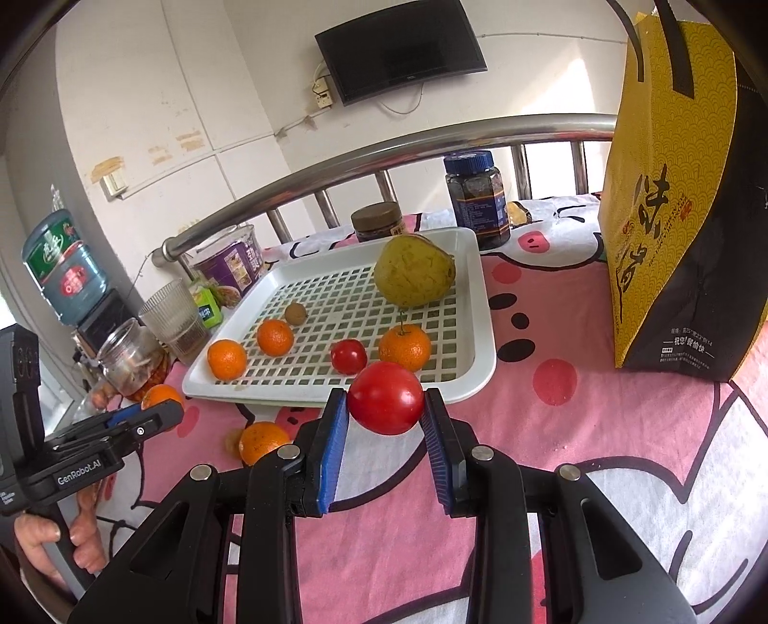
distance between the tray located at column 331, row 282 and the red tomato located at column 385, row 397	304 mm
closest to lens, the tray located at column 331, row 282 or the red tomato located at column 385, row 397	The red tomato
